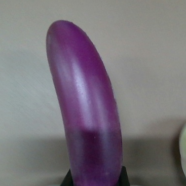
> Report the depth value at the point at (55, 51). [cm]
10.6 centimeters
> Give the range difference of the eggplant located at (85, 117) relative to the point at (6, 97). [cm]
-8.8 centimeters
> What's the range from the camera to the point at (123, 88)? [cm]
19.5 centimeters
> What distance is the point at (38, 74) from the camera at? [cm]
19.4 centimeters
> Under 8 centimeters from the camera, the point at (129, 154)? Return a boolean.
false
